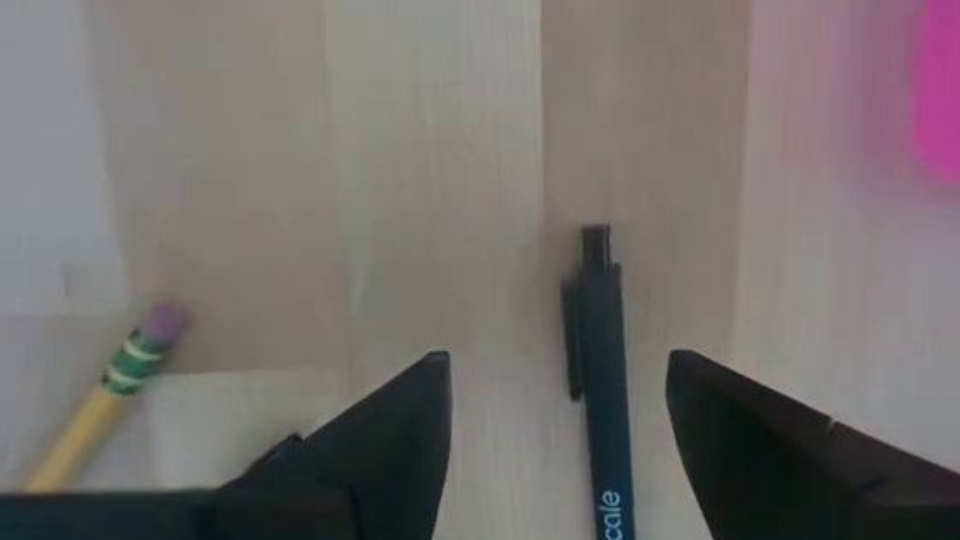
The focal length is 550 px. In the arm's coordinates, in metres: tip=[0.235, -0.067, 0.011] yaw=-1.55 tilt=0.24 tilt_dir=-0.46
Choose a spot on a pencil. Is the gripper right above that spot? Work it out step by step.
Pencil: pixel (106, 397)
Going straight down, the gripper lands at: (536, 355)
Gap right in the image ≈ -0.096 m
Gap up in the image ≈ -0.006 m
Image right, in the arm's axes = (cos(yaw), sin(yaw)) = (cos(-1.55), sin(-1.55)) = (0.021, -1.000)
Image up, in the arm's axes = (-sin(yaw), cos(yaw)) = (1.000, 0.021)
Move = gap right × image right + gap up × image up = -0.096 × (0.021, -1.000) + (-0.006) × (1.000, 0.021) = (-0.008, 0.096) m
New position = tip + move = (0.235, -0.067) + (-0.008, 0.096) = (0.227, 0.029) m
Length of the move = √((-0.008)² + 0.096²) = 0.096 m
Lined up (within 0.02 m)? 0.096 ≥ 0.02, so no
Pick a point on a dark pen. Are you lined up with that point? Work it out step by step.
Dark pen: pixel (603, 416)
Going straight down, the gripper lands at: (536, 355)
Gap right in the image ≈ 0.018 m
Gap up in the image ≈ -0.016 m
Image right, in the arm's axes = (cos(yaw), sin(yaw)) = (cos(-1.55), sin(-1.55)) = (0.021, -1.000)
Image up, in the arm's axes = (-sin(yaw), cos(yaw)) = (1.000, 0.021)
Move = gap right × image right + gap up × image up = 0.018 × (0.021, -1.000) + (-0.016) × (1.000, 0.021) = (-0.016, -0.018) m
New position = tip + move = (0.235, -0.067) + (-0.016, -0.018) = (0.219, -0.085) m
Length of the move = √((-0.016)² + (-0.018)²) = 0.024 m
Lined up (within 0.02 m)? 0.024 ≥ 0.02, so no
